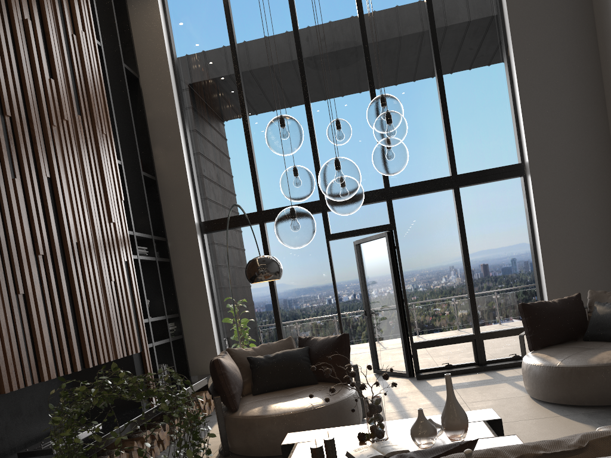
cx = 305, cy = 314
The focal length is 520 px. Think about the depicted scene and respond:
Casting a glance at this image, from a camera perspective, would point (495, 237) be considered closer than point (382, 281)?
Yes

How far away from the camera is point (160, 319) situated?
6.42 metres

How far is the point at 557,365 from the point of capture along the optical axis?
4.59 metres

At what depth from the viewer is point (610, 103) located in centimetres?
610

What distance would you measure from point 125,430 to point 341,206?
9.29ft

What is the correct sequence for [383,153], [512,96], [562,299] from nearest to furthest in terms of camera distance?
[383,153]
[562,299]
[512,96]

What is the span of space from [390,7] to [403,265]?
332cm

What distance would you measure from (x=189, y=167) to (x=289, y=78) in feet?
5.86

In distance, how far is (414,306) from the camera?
6923 mm

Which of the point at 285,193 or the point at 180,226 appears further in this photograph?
the point at 180,226

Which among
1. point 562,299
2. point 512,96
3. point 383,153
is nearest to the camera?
point 383,153

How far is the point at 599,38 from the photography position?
20.1 ft

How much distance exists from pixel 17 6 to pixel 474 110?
5105 mm

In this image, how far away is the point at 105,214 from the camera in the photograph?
5117mm

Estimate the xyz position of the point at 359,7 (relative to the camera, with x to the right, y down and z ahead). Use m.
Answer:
(0.69, -3.92, 6.67)

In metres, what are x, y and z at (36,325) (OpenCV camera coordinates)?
(-1.97, 0.08, 3.83)

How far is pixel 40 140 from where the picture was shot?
4255 millimetres

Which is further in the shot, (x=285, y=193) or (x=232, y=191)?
(x=232, y=191)

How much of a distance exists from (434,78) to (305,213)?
484 cm

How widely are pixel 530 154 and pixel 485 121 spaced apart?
733 mm

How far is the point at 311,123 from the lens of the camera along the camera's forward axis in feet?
22.5

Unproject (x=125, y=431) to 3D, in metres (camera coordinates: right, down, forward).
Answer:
(-1.57, 1.03, 4.57)

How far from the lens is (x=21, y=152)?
3.97 m
